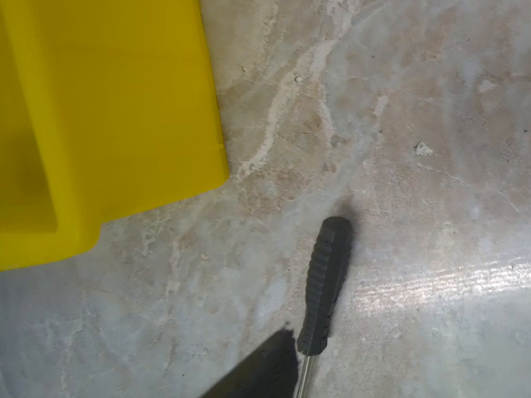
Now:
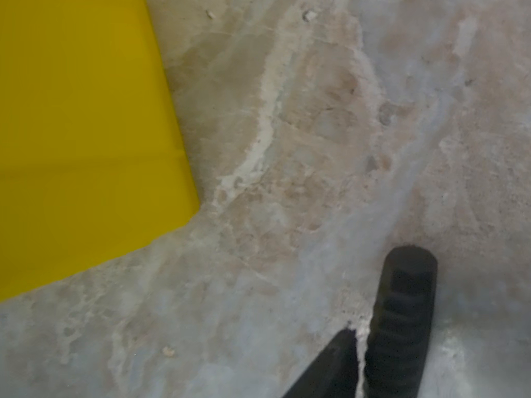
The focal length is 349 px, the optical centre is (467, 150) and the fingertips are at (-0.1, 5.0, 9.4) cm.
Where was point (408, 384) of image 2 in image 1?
[326, 287]
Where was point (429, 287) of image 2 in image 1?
[346, 239]
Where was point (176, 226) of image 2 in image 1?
[214, 186]
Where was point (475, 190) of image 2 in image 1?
[379, 191]
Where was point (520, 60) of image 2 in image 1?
[409, 123]
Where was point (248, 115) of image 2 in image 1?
[260, 129]
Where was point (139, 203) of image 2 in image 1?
[198, 173]
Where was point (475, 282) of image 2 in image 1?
[376, 242]
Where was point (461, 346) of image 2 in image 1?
[366, 277]
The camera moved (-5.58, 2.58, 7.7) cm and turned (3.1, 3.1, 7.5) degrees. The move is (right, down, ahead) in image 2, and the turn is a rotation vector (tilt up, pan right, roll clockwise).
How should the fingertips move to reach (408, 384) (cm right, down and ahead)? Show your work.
Match in image 1: (326, 287)
Lens distortion: small
Without the rotation = (326, 287) rotated by (-3.1, -3.1, -7.5) degrees = (321, 332)
Parallax in x = 321 - 408 = -87 px
Pixels from centre = 321 - 467 = -146 px
Depth = (focal length · move right - pixels from centre · move ahead) / parallax = (349 · (-5.58) - (-146) · 7.7) / (-87) = (-1947.42 - (-1124.2)) / (-87) = -823.22 / (-87) = 9.5 cm
Right of the camera ≈ -1.6 cm
Down from the camera ≈ 6.0 cm
Offset = (right, down, depth) - fingertips = (-1.6, 6.0, 9.5) - (-0.1, 5.0, 9.4) = (-1.5, 1.0, 0.1) cm
Would closing now pinch that exact spot? yes
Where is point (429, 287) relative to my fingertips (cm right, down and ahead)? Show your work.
Match in image 1: (346, 239)
Lens distortion: small
Without the rotation = (346, 239) rotated by (-3.1, -3.1, -7.5) degrees = (337, 278)
Parallax in x = 337 - 429 = -92 px
Pixels from centre = 337 - 467 = -130 px
Depth = (focal length · move right - pixels from centre · move ahead) / parallax = (349 · (-5.58) - (-130) · 7.7) / (-92) = (-1947.42 - (-1001)) / (-92) = -946.42 / (-92) = 10.3 cm
Right of the camera ≈ -1.1 cm
Down from the camera ≈ 3.8 cm
Offset = (right, down, depth) - fingertips = (-1.1, 3.8, 10.3) - (-0.1, 5.0, 9.4) = (-1.0, -1.2, 0.9) cm
Would closing now pinch that exact spot? maybe
